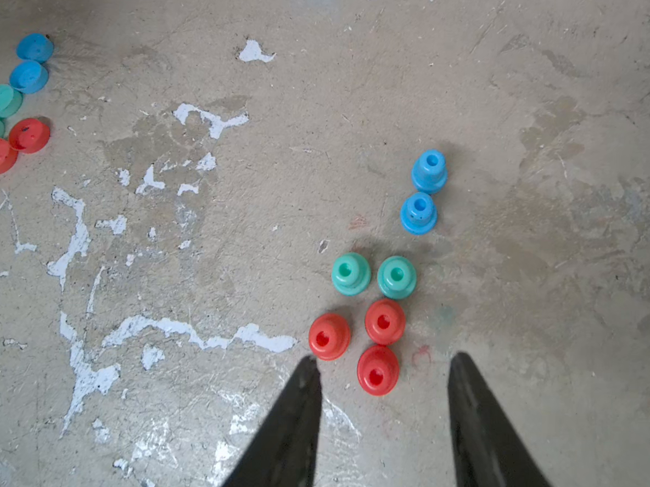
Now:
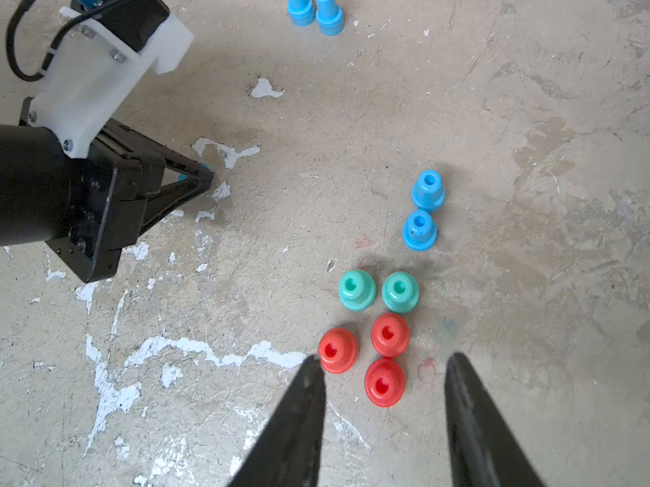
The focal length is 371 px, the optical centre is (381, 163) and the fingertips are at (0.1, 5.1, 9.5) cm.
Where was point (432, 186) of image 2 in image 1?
[435, 167]
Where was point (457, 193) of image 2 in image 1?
[459, 174]
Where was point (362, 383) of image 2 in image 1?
[354, 369]
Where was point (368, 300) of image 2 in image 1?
[363, 284]
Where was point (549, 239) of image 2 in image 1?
[554, 226]
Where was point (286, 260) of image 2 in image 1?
[276, 240]
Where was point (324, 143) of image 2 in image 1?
[318, 115]
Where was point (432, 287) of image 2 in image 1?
[429, 272]
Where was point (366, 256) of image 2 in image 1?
[361, 238]
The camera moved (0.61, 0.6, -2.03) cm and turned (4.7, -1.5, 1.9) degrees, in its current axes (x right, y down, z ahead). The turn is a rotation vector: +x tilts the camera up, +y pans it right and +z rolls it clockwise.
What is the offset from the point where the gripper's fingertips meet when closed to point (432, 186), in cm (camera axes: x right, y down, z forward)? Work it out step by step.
Match in image 1: (435, 167)
Lens distortion: small
Without the rotation = (435, 167) rotated by (-4.7, 1.5, -1.9) degrees = (446, 196)
Parallax in x = 446 - 432 = 14 px
Pixels from centre = 446 - 381 = 65 px
Depth = (focal length × move right - pixels from centre × move ahead) / parallax = (371 × 0.61 - 65 × (-2.03)) / 14 = (226.31 - (-131.95)) / 14 = 358.26 / 14 = 25.6 cm
Right of the camera ≈ 3.6 cm
Down from the camera ≈ 1.4 cm
Offset = (right, down, depth) - fingertips = (3.6, 1.4, 25.6) - (0.1, 5.1, 9.5) = (3.5, -3.7, 16.1) cm
Is that point where the fingertips would close? no
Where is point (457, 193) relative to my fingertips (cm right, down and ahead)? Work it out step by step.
Match in image 1: (459, 174)
Lens distortion: small
Without the rotation = (459, 174) rotated by (-4.7, 1.5, -1.9) degrees = (471, 202)
Parallax in x = 471 - 457 = 14 px
Pixels from centre = 471 - 381 = 90 px
Depth = (focal length × move right - pixels from centre × move ahead) / parallax = (371 × 0.61 - 90 × (-2.03)) / 14 = (226.31 - (-182.7)) / 14 = 409.01 / 14 = 29.2 cm
Right of the camera ≈ 6.0 cm
Down from the camera ≈ 2.2 cm
Offset = (right, down, depth) - fingertips = (6.0, 2.2, 29.2) - (0.1, 5.1, 9.5) = (5.9, -2.9, 19.7) cm
Is that point where the fingertips would close? no
